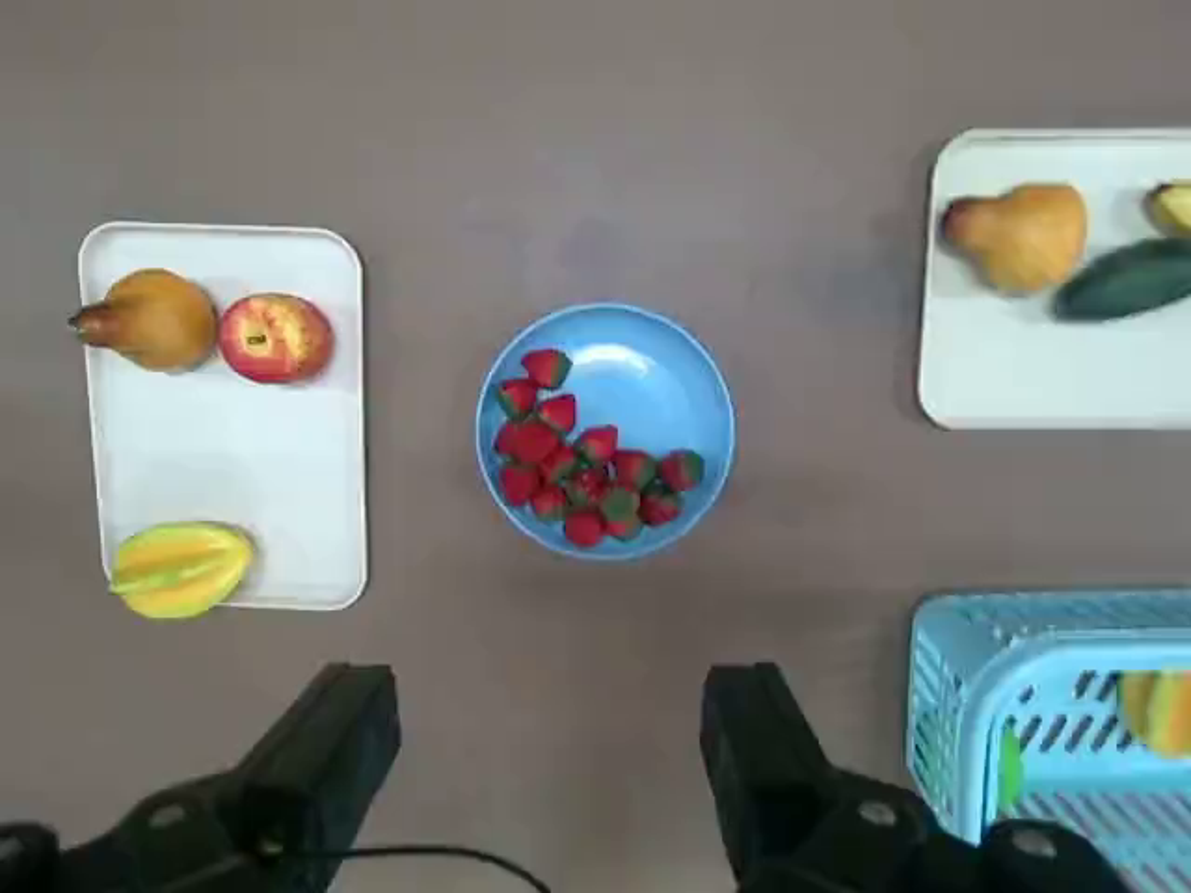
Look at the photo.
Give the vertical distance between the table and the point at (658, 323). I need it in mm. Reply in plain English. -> It's 22 mm up.
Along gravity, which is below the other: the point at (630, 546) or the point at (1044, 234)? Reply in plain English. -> The point at (630, 546) is lower.
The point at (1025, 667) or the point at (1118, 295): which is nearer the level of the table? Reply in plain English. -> It's the point at (1118, 295).
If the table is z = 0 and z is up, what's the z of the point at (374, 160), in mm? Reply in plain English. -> Its height is 0 mm.
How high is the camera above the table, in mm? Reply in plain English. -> It's 571 mm up.
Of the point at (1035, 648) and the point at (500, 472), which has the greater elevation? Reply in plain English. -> The point at (1035, 648) is higher.
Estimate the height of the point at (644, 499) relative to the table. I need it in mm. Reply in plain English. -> Its height is 27 mm.
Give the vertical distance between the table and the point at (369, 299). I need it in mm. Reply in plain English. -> Its height is 0 mm.
